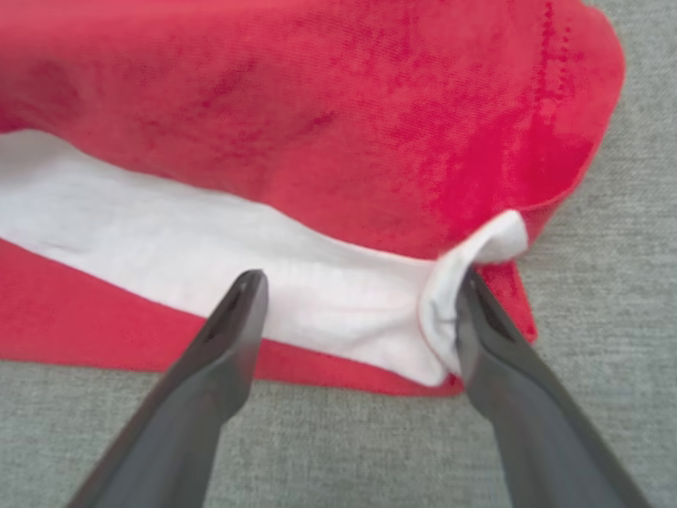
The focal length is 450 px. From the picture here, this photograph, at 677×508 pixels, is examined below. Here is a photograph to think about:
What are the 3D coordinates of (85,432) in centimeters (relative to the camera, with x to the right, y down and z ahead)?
(-6.8, 4.8, 12.0)

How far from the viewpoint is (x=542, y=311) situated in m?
0.105

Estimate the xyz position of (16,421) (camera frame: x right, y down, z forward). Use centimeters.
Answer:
(-9.1, 4.8, 12.6)

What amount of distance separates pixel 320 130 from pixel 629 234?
0.077m

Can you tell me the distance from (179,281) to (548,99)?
10.1 centimetres

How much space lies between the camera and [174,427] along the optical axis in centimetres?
6.9

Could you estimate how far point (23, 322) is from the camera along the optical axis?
0.131 m

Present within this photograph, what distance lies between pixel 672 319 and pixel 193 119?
0.372ft

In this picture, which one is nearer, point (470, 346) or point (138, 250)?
point (470, 346)

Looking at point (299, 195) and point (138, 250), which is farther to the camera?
point (138, 250)

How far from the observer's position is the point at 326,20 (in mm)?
86

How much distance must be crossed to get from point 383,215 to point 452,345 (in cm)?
3.2

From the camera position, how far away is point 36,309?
0.131 metres

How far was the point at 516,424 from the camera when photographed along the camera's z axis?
0.073m

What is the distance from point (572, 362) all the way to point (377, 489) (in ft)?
0.169

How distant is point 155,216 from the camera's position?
0.398 feet

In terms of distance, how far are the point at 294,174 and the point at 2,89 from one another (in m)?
0.066

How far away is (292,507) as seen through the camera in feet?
0.338

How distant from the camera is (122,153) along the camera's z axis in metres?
0.107

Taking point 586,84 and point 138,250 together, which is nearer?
point 586,84

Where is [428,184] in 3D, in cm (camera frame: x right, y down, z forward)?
(1.9, -1.5, 9.6)
